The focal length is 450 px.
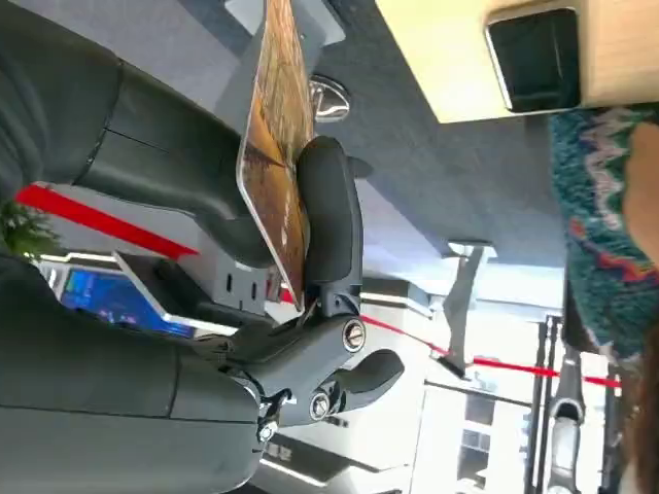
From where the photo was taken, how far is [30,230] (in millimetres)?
2464

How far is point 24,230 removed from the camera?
2.452m

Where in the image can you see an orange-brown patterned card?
(272, 154)

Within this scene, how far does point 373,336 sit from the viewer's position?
4527mm

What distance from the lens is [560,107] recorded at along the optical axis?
0.477 meters
